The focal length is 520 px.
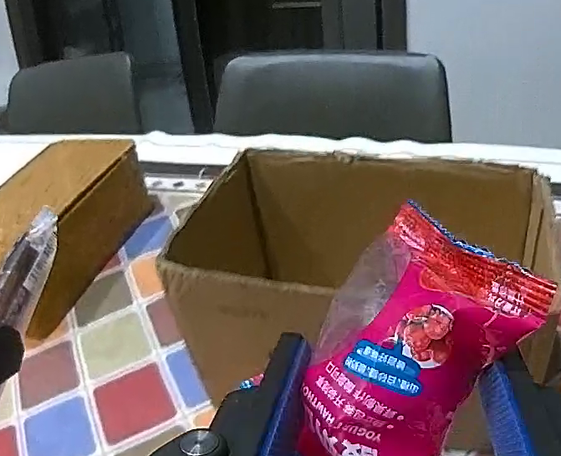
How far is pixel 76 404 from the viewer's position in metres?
0.412

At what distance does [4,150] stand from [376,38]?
3.512 ft

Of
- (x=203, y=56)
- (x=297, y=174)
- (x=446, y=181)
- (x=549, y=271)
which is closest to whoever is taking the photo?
(x=549, y=271)

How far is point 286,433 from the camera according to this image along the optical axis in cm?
9.1

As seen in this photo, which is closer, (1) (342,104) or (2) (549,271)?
(2) (549,271)

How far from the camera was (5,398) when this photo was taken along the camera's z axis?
16.71 inches

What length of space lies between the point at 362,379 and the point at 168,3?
1819 millimetres

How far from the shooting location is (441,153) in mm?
670

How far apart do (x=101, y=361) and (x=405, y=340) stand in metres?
0.419

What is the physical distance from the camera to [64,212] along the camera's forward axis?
505mm

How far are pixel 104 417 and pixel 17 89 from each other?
911 millimetres

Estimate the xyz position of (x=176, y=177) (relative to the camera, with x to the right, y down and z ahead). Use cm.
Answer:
(-14.9, -6.9, 72.3)

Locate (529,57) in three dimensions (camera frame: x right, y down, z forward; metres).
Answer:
(0.670, -0.474, 1.243)

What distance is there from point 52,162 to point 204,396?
374mm

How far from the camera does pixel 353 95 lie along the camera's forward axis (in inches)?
29.67

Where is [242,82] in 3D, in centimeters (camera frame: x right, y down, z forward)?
(-6.7, -23.1, 80.8)

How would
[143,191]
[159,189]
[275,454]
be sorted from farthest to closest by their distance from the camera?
1. [159,189]
2. [143,191]
3. [275,454]

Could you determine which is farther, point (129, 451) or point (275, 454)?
point (129, 451)

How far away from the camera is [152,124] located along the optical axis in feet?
6.585

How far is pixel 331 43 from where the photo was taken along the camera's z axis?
1.659 m

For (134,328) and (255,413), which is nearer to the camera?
(255,413)

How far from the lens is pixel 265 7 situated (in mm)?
3377

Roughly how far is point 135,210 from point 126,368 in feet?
0.776
